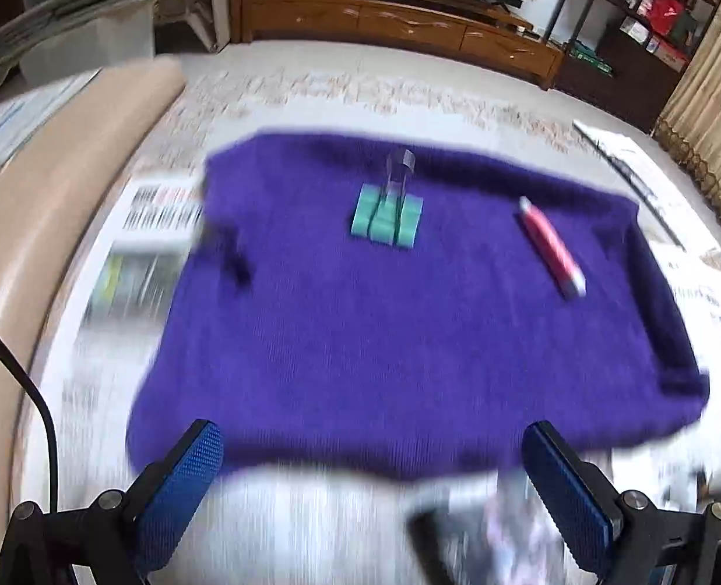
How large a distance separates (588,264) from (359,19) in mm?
1842

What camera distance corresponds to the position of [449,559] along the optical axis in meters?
0.12

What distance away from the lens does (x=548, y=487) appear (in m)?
0.08

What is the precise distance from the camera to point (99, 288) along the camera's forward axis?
188mm

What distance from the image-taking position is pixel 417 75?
4.665ft

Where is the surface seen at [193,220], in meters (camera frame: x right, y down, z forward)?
(-0.115, -0.051, 0.226)

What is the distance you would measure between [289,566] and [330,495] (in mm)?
40

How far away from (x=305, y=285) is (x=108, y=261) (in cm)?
14.2

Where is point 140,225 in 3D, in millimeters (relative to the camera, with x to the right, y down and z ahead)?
(-158, -51, 219)

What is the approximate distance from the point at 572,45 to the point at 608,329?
7.540 ft

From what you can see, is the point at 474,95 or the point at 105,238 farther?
the point at 474,95

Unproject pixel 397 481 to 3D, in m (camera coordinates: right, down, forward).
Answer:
(0.017, 0.089, 0.151)

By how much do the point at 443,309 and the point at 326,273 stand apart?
0.07m

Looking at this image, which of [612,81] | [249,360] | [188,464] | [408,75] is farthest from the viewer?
[612,81]

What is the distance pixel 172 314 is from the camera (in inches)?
5.93

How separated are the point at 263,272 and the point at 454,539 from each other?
174 mm

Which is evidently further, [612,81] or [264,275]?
[612,81]

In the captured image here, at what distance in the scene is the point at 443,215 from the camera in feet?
0.82

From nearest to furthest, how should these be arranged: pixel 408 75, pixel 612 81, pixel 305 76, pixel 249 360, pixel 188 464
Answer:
pixel 188 464 < pixel 249 360 < pixel 305 76 < pixel 408 75 < pixel 612 81

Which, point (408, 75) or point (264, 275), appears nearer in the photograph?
point (264, 275)

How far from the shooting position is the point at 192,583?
10.9cm

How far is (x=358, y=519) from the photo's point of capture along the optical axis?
0.457 feet

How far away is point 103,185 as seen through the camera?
0.23 m
